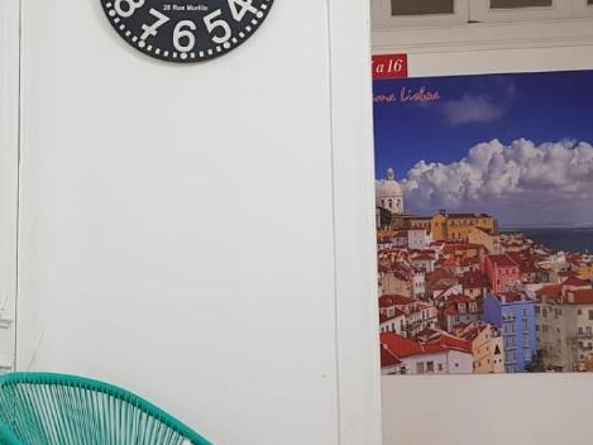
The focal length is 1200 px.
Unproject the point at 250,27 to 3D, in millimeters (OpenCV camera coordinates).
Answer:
(-135, -579, 3536)

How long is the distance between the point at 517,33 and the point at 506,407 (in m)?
1.44

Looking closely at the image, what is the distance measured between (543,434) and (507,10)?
163cm

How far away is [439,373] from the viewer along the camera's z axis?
453 cm

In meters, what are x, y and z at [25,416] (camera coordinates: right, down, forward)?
(-0.69, 0.49, 3.04)

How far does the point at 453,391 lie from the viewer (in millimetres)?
4511

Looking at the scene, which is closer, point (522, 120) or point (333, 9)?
point (333, 9)

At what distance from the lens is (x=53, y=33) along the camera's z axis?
359 cm

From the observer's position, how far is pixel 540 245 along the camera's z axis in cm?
457

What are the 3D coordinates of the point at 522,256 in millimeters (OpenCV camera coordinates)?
(866, 128, 4581)

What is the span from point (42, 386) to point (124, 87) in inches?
37.2

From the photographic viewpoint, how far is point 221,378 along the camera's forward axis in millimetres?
3432

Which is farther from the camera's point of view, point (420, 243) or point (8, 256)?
point (420, 243)

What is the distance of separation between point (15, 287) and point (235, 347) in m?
0.64

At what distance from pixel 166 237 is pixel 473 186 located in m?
1.56

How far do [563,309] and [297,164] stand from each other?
1.52 m

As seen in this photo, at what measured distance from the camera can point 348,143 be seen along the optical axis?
3.49m

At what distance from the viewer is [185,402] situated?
135 inches

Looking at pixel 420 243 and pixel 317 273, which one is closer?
pixel 317 273

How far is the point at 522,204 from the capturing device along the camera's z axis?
4.59m

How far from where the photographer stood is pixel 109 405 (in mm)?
3251
